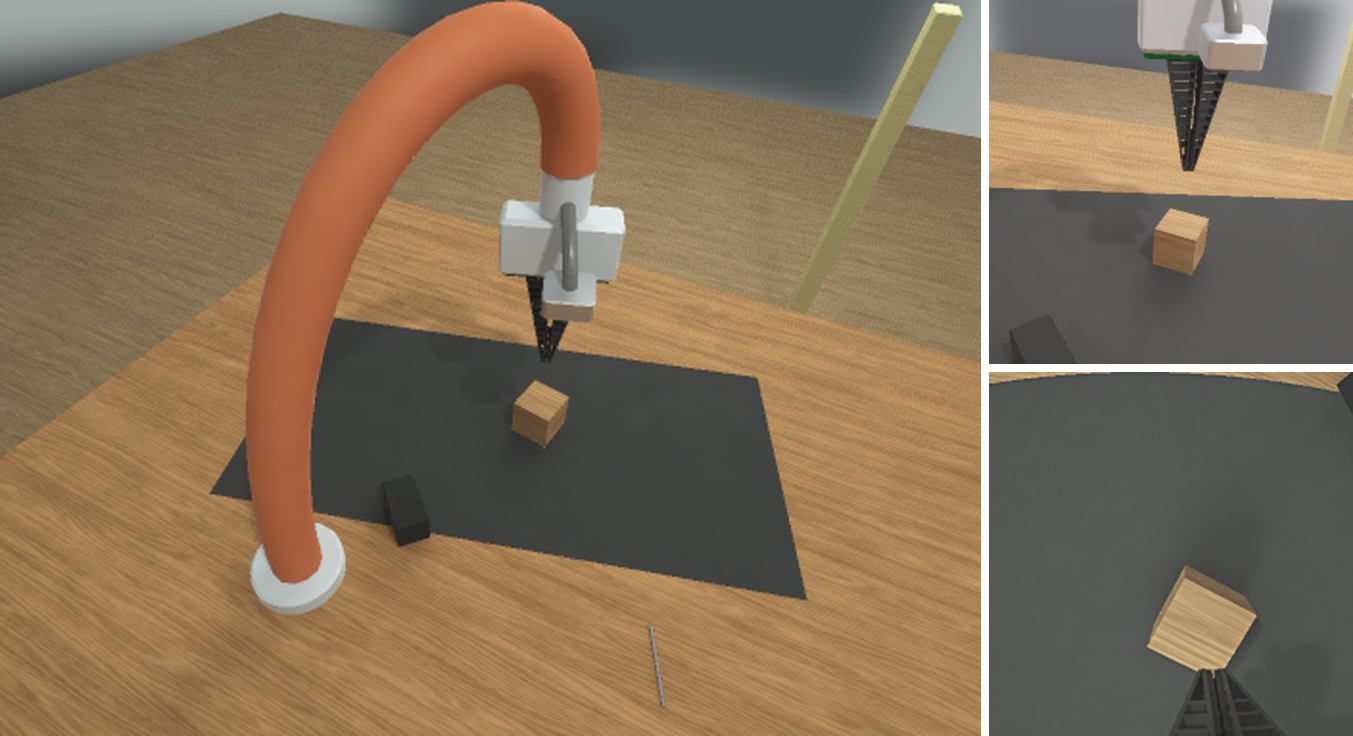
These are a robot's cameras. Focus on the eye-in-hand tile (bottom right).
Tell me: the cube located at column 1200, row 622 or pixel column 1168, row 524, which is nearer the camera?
The cube located at column 1200, row 622.
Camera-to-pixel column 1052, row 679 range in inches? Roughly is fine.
10 inches.
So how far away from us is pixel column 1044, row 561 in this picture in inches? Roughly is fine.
10 inches.
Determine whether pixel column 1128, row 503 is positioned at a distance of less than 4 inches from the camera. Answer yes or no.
No.
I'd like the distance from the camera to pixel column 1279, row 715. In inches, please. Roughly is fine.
10 inches.
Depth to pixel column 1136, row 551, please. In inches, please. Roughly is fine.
10 inches.
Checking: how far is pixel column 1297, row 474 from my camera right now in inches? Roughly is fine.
9 inches.
